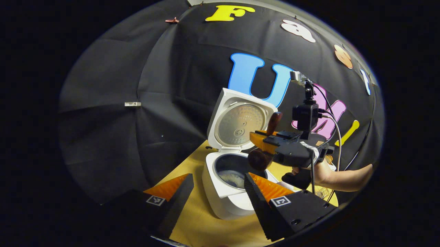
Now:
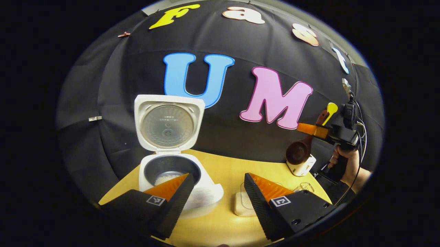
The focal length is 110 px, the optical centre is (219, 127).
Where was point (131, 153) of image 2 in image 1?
[165, 147]
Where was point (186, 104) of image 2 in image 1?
[265, 107]
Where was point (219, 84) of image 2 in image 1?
[282, 92]
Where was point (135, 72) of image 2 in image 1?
[192, 63]
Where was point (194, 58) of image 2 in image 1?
[263, 64]
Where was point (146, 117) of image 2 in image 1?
[228, 113]
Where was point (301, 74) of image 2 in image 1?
[339, 94]
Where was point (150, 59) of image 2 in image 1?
[213, 53]
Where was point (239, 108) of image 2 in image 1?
[293, 117]
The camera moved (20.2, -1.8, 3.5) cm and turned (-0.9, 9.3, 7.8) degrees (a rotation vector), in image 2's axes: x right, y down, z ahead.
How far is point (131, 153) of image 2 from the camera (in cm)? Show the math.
In image 1: (165, 147)
Lens distortion: too large to triangulate
Estimated depth ≈ 60.1 cm
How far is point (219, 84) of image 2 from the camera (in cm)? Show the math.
In image 1: (282, 92)
Lens distortion: too large to triangulate
Estimated depth ≈ 45.7 cm
